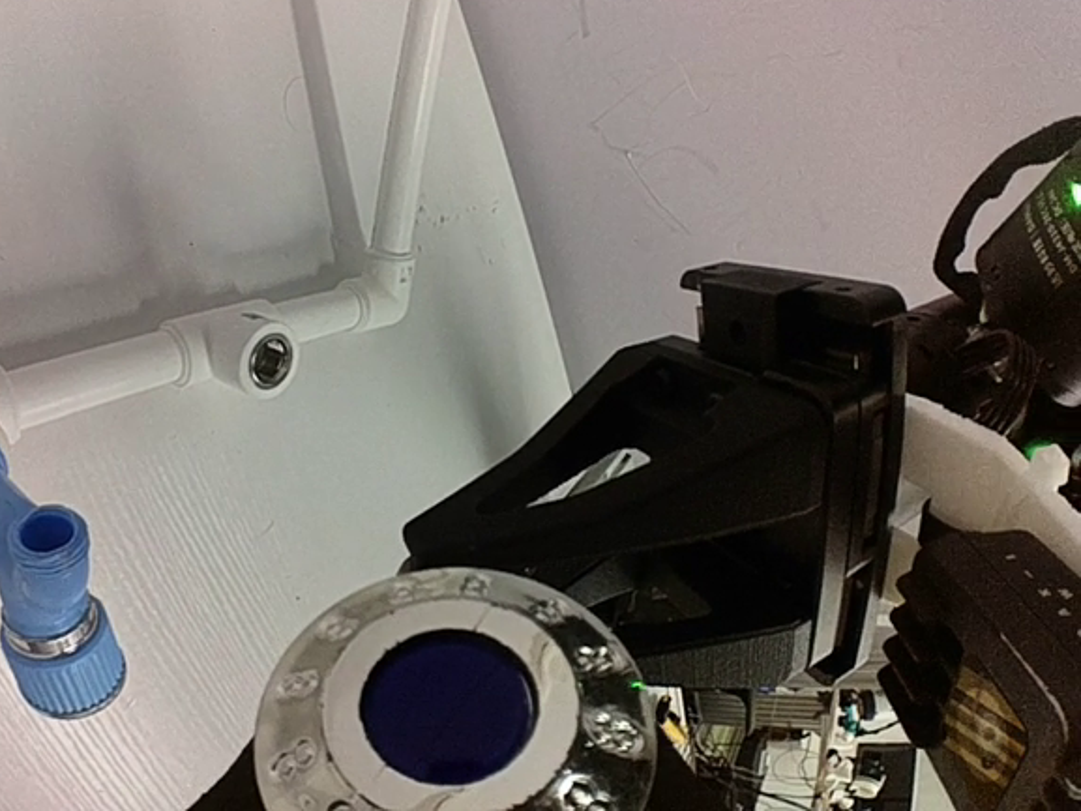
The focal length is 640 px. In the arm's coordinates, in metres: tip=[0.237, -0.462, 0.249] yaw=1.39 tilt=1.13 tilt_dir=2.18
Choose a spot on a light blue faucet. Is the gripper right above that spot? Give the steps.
Light blue faucet: pixel (62, 652)
Spot straight below the gripper: (18, 545)
Error right in the picture ≈ -0.020 m, after correcting for the viewing angle (in raw pixels, the point is right of the landing spot)
Error up in the picture ≈ -0.021 m
Picture right, in the arm's axes = (cos(yaw), sin(yaw)) = (cos(1.39), sin(1.39)) = (0.180, 0.984)
Picture up, in the arm's axes = (-sin(yaw), cos(yaw)) = (-0.984, 0.180)
Move = error right × picture right + error up × picture up = -0.020 × (0.180, 0.984) + (-0.021) × (-0.984, 0.180) = (0.017, -0.023) m
New position = tip + move = (0.237, -0.462) + (0.017, -0.023) = (0.254, -0.485) m
Distance to move = √(0.017² + (-0.023)²) = 0.029 m
Lined up (within 0.02 m)? 0.029 ≥ 0.02, so no
